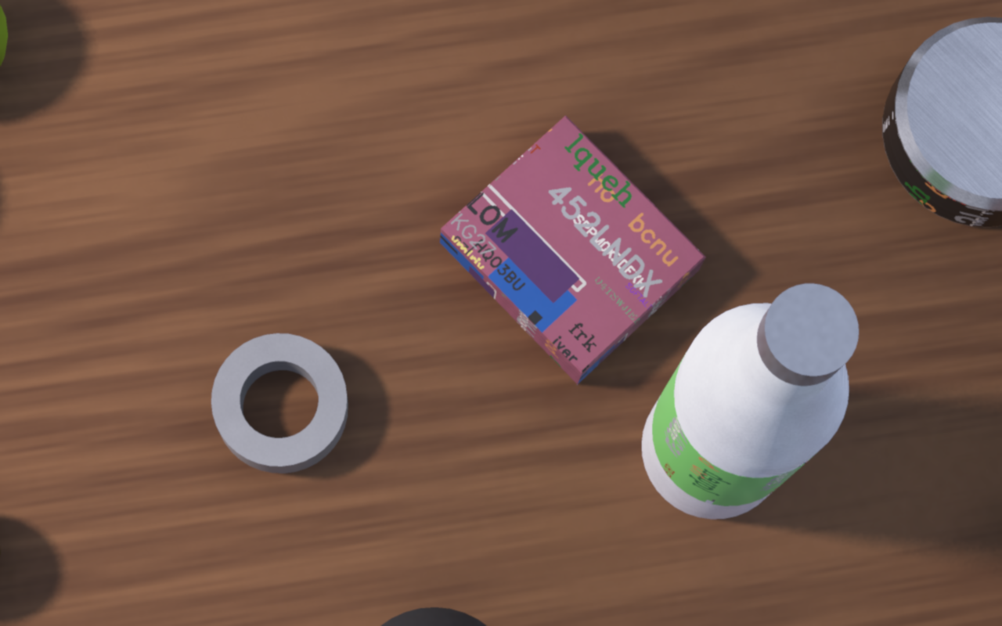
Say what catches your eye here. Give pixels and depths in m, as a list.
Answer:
- bottle (751, 401): 0.765 m

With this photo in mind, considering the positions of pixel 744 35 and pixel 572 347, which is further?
pixel 744 35

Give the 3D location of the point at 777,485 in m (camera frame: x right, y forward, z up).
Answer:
(0.106, 0.864, -0.066)

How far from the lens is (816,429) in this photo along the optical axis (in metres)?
0.784

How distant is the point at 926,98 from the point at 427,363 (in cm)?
23.6

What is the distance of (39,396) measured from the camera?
93.1 cm

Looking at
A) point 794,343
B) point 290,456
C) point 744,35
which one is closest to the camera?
point 794,343

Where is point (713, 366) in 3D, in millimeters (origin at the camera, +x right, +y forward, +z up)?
(74, 781, -19)

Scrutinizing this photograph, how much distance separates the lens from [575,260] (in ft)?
3.042

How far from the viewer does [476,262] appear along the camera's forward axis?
92.6 cm

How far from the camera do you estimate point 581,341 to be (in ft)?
3.018

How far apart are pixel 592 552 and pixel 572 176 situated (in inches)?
6.12

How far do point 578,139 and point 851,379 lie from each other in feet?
0.501

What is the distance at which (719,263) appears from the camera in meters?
0.956

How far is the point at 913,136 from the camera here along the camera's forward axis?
0.935 m

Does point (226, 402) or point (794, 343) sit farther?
point (226, 402)

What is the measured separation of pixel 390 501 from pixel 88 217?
175mm

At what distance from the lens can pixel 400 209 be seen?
95.5 centimetres
